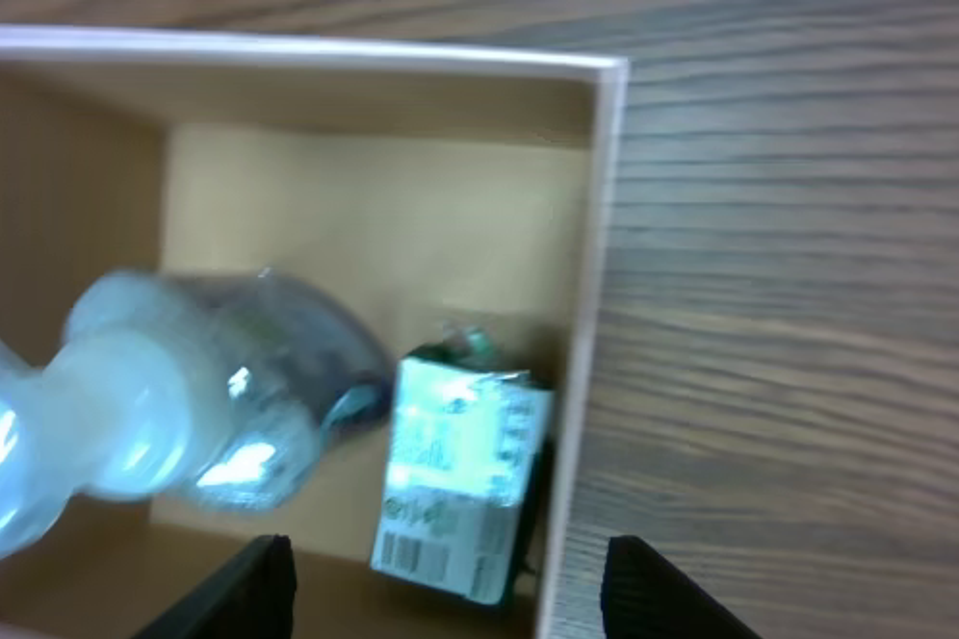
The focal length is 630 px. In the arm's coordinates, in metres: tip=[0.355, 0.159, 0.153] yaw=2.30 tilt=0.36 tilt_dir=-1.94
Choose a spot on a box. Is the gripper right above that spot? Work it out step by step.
Box: pixel (380, 166)
Where the gripper would land: (501, 401)
Error right in the image ≈ -0.052 m
Error up in the image ≈ 0.088 m
Image right, in the arm's axes = (cos(yaw), sin(yaw)) = (cos(2.30), sin(2.30)) = (-0.666, 0.746)
Image up, in the arm's axes = (-sin(yaw), cos(yaw)) = (-0.746, -0.666)
Move = error right × image right + error up × image up = -0.052 × (-0.666, 0.746) + 0.088 × (-0.746, -0.666) = (-0.031, -0.097) m
Goal = tip + move = (0.355, 0.159) + (-0.031, -0.097) = (0.324, 0.062) m
Distance to move = √((-0.031)² + (-0.097)²) = 0.102 m
Lined up (within 0.02 m)? 0.102 ≥ 0.02, so no
